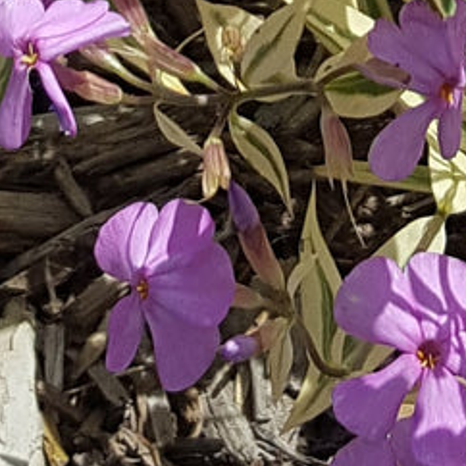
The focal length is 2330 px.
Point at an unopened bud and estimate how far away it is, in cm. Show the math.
Location: (336, 145)
Opposite edges: (326, 103), (343, 181)
Apparent size = √((343 - 326)² + (181 - 103)²) = 80 px
Physical size ≈ 1.1 cm
Distance from the camera = focal length × physical size / apparent size = 2330 × 1.1 / 80 = 32.0 cm
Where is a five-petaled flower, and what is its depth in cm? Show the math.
Location: (166, 287)
Opposite edges: (153, 205), (176, 389)
Apparent size = √((176 - 153)² + (389 - 205)²) = 185 px
Physical size ≈ 2.4 cm
Distance from the camera = focal length × physical size / apparent size = 2330 × 2.4 / 185 = 30.2 cm
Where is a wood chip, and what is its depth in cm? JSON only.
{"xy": [10, 407], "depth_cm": 37.6}
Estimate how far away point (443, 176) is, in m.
0.351
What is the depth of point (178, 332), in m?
0.300
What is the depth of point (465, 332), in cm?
29.4
